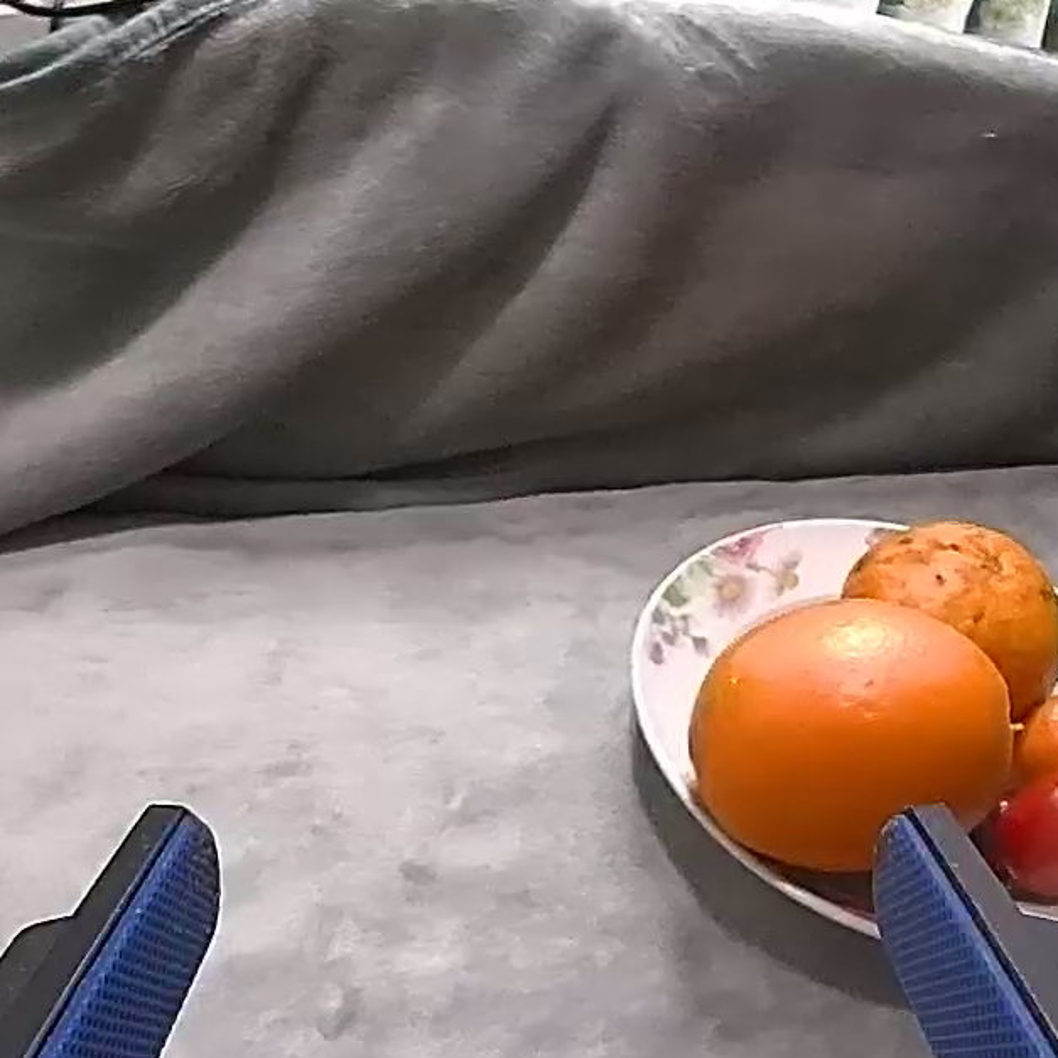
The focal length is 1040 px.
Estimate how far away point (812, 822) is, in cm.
21.7
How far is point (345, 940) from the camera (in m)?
0.237
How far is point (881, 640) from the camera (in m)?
0.223
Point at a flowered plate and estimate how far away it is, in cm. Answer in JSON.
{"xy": [768, 567], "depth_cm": 34.2}
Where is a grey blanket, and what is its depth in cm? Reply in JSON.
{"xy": [375, 225], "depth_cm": 32.8}
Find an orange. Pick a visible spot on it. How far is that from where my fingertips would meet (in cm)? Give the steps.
Where the fingertips would meet: at (544, 813), depth ~ 13.1 cm
Orange: at (834, 719), depth ~ 21.5 cm
Ahead = object depth - fingertip depth = 21.5 - 13.1 = 8.4 cm
Right of the fingertips ~ 6.2 cm
Down from the fingertips ~ 0.3 cm
Distance = sqrt(ahead**2 + right**2 + down**2) = sqrt(8.4**2 + 6.2**2 + 0.3**2) = 10.4 cm
